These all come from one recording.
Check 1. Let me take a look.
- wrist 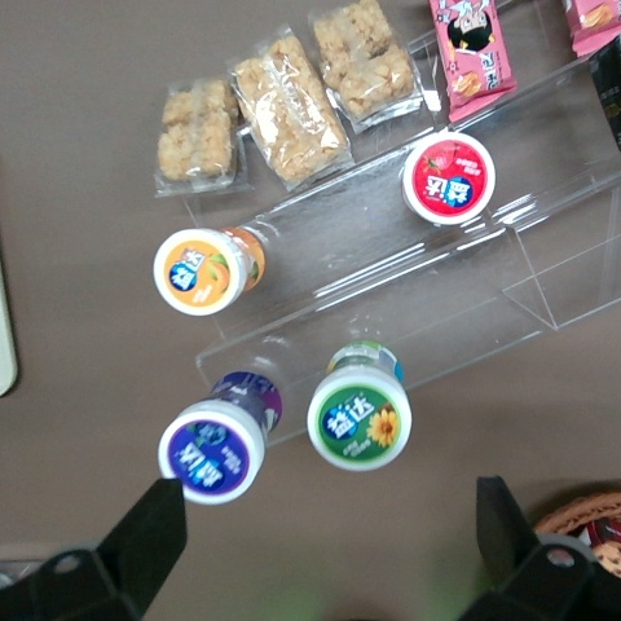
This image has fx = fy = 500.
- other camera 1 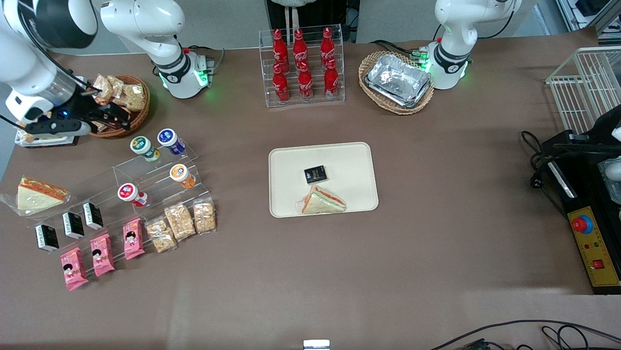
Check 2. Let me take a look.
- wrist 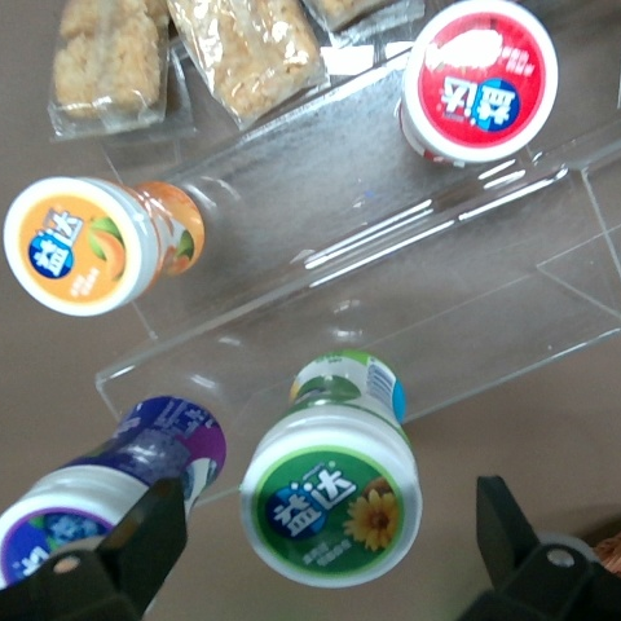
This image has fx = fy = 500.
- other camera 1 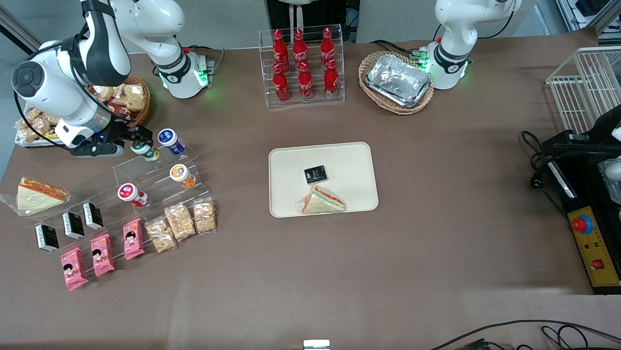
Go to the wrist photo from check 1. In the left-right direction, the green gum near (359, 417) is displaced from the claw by 0.2 inches right.
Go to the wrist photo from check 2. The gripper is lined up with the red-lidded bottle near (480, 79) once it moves 2.0 inches right and 5.2 inches up.
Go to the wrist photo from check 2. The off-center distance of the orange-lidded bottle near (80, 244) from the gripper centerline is 4.0 inches left.
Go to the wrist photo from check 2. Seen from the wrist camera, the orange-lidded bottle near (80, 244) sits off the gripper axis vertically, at 2.9 inches up.
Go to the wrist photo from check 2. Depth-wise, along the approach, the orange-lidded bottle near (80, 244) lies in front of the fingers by 1.9 inches.
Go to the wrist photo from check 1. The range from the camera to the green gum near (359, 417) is 10.3 inches.
